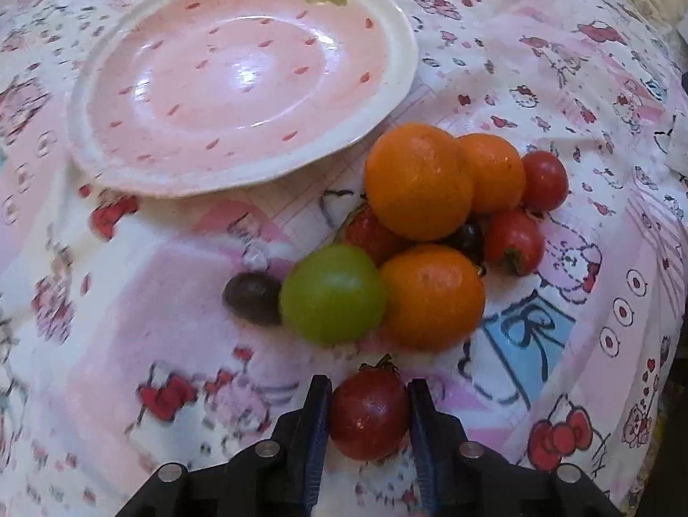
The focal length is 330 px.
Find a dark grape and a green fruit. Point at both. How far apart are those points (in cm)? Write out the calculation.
Dark grape: at (253, 298), depth ≈ 11.9 cm
Green fruit: at (332, 294), depth ≈ 9.3 cm
Difference across the image ≈ 3.3 cm
Depth difference = 11.9 − 9.3 = 2.6 cm
Distance = √(difference across the image² + depth difference²) = √(3.3² + 2.6²) = 4.2 cm
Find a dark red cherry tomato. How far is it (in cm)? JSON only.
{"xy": [369, 416], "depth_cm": 9.8}
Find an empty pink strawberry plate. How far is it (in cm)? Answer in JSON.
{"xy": [402, 70], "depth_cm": 13.4}
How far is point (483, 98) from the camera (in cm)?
16.2
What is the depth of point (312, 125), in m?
0.140
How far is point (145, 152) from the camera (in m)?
0.120
